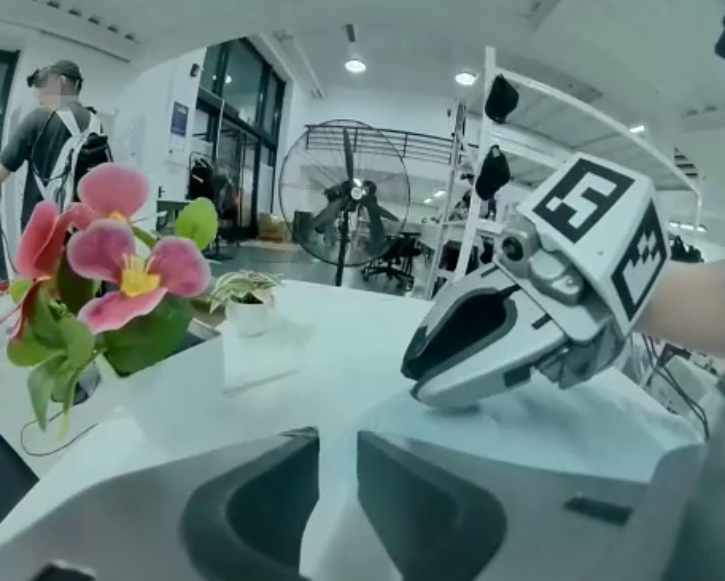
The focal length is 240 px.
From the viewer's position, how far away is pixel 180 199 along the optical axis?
8.928 ft

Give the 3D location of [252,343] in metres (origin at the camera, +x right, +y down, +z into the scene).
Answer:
(-0.125, 0.059, 0.251)

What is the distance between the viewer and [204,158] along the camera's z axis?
10.052 feet

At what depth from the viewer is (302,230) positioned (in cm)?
123.0

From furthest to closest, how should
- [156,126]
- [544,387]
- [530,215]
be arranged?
[156,126] → [544,387] → [530,215]

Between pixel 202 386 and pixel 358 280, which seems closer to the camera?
pixel 202 386

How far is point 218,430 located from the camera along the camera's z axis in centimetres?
13.0

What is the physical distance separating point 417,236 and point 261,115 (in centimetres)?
517.8

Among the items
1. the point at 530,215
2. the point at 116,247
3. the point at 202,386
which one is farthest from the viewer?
the point at 530,215

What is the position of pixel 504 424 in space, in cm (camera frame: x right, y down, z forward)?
(13.4, 11.8, 18.7)

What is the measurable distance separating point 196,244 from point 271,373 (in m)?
0.143

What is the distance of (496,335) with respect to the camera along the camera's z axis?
5.81 inches

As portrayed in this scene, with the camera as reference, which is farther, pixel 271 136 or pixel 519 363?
pixel 271 136

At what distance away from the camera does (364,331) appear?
33.8cm

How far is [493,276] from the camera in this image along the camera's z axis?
0.598 feet

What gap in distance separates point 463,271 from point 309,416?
1.236 meters

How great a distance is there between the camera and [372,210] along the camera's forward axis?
1.373 metres

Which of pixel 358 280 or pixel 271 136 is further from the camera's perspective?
pixel 271 136

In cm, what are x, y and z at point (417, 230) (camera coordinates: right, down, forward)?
(59.6, -65.8, 259.8)

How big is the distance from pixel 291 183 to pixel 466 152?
103.8 centimetres

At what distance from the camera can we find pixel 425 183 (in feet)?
21.717

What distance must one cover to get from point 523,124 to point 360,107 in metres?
6.460

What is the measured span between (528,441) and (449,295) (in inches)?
5.84
